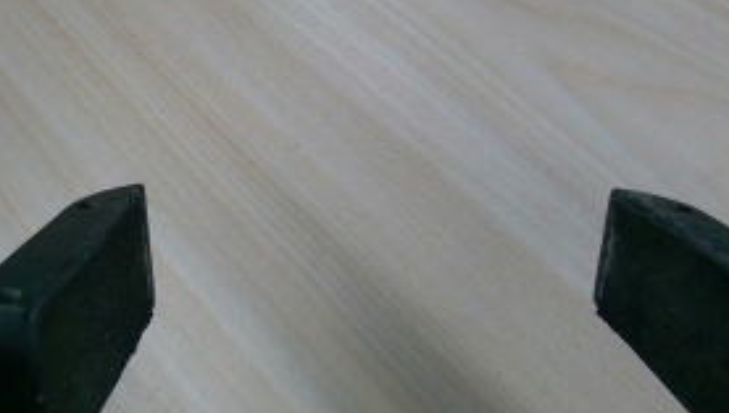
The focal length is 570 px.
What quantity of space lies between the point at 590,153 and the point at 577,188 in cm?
1.2

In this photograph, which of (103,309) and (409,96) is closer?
(103,309)

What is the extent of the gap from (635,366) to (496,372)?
0.04m

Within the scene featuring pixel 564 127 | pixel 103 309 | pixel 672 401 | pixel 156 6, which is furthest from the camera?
pixel 156 6

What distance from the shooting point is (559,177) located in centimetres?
17.8

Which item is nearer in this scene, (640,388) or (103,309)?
(103,309)

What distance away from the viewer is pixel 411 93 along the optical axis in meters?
0.19

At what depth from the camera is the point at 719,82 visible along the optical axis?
7.25 inches

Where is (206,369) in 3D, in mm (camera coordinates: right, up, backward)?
(-46, -47, -166)

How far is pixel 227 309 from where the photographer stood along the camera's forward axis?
17.1cm

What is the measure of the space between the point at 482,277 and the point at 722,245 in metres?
0.09

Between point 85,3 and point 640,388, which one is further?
point 85,3

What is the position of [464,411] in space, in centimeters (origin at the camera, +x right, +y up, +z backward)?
(2.7, -5.5, -15.9)

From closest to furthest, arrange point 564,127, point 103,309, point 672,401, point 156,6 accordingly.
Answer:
point 103,309
point 672,401
point 564,127
point 156,6

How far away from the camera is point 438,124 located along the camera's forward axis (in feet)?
0.61

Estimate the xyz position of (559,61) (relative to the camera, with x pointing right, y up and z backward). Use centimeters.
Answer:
(6.3, 4.8, -19.0)

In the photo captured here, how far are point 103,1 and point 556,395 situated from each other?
207mm

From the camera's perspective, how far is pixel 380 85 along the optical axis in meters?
0.19

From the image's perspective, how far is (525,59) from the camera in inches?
7.52

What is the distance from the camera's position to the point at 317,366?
0.16m

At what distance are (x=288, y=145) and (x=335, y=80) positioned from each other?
0.093 ft

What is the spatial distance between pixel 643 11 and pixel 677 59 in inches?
0.79

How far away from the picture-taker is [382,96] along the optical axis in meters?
0.19
